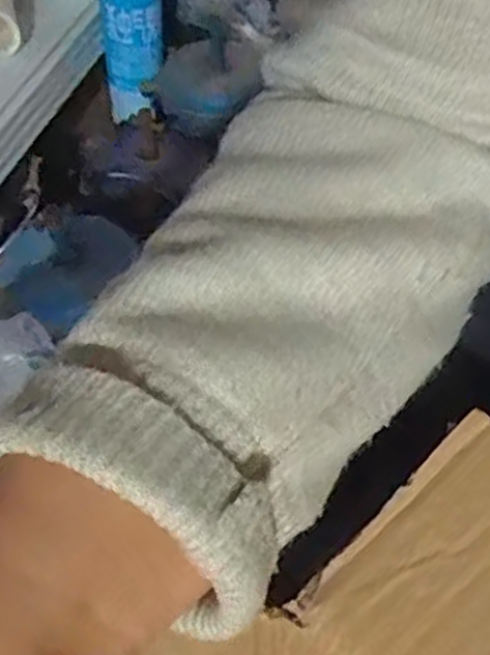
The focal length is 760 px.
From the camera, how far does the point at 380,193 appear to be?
236mm

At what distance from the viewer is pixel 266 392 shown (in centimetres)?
19.6

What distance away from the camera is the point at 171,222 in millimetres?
234

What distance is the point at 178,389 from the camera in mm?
187

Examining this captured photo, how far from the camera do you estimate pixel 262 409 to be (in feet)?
0.638

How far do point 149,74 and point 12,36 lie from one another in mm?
155

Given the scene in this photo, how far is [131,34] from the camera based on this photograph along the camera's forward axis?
2.899ft

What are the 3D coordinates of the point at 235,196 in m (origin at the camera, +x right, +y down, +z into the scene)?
(-0.002, -0.040, 0.234)

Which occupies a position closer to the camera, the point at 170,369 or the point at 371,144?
the point at 170,369

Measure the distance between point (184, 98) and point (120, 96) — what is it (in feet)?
0.322

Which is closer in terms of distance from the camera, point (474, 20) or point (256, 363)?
point (256, 363)

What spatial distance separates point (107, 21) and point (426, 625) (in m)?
0.805

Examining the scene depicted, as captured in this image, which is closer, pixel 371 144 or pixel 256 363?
pixel 256 363

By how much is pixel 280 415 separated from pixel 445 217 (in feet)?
0.310

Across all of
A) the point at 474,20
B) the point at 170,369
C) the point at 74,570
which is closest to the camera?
the point at 74,570

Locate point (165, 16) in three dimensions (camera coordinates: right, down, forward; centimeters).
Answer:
(-9.0, -35.8, 90.4)

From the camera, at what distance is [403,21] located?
23.3cm

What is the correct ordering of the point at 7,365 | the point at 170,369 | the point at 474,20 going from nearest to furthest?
1. the point at 170,369
2. the point at 474,20
3. the point at 7,365

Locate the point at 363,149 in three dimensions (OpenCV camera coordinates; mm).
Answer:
(37, -55, 238)

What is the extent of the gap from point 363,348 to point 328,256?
1.14 inches

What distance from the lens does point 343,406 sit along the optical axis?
211 millimetres

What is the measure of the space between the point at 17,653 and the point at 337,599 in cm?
11.1

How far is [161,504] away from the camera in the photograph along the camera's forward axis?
0.168m
